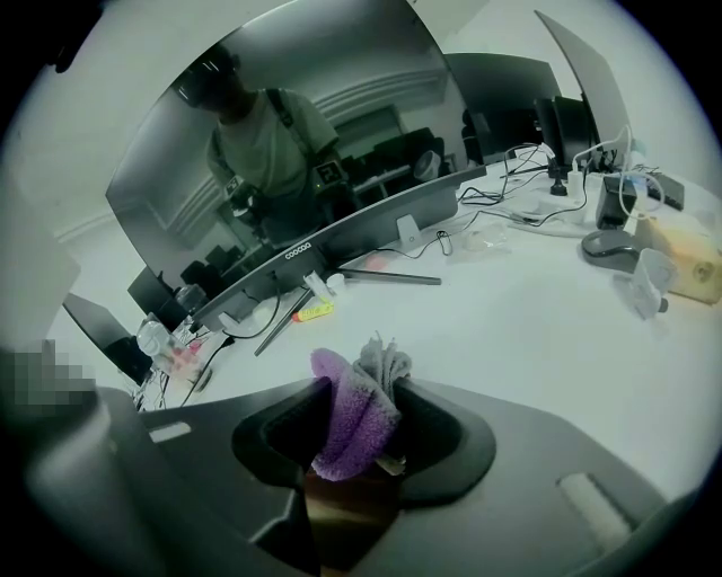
Input: Find any cloth and give the pixel.
Output: x=355, y=409
Input: Ranking the point at x=247, y=165 and the point at x=371, y=441 by distance from the camera, which comes out farther? Reply in plain English.
Output: The point at x=247, y=165.
Input: Need depth of the point at x=276, y=225 from the camera. A rough figure will do. Reply in plain English.
Output: The camera is 0.22 m from the point at x=276, y=225.
